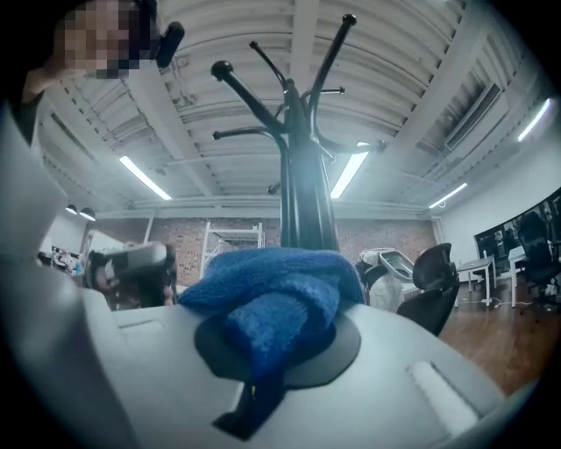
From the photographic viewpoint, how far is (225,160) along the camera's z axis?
213.9cm

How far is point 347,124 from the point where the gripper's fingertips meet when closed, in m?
2.162

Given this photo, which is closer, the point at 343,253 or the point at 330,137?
the point at 330,137

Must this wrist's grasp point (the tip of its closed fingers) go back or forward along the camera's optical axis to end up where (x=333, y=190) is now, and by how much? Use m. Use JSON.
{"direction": "forward", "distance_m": 1.907}

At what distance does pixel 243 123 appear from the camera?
150.2 cm

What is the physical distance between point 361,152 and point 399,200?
3995mm

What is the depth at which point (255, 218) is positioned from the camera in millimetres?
2985

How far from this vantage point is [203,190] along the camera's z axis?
2.380 m

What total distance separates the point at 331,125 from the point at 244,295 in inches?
83.52

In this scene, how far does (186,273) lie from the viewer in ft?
7.927

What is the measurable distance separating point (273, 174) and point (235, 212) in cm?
124.7

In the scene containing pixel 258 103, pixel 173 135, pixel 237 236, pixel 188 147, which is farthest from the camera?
pixel 237 236

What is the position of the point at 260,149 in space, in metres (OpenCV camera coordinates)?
(-0.359, -1.158, 1.948)

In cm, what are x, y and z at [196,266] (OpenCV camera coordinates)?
(-187.3, 95.9, 249.6)

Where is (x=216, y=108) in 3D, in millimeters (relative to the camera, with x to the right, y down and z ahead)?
(-844, -1429, 1252)

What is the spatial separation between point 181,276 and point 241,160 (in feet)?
9.038

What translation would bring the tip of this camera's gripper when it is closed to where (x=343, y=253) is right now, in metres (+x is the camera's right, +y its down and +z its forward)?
(1.330, 0.634, 2.636)

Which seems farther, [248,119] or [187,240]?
[187,240]

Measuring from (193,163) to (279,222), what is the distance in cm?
204.2

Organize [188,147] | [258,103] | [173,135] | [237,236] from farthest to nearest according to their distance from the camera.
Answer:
[237,236], [188,147], [173,135], [258,103]

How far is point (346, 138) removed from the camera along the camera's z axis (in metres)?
1.708

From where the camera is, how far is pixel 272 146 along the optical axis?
74.39 inches

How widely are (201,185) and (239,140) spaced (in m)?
1.129

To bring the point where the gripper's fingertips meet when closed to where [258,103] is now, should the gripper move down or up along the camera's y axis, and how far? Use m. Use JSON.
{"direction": "up", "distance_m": 0.177}

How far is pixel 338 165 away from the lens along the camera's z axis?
223.3 cm

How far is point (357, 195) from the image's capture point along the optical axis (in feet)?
8.874
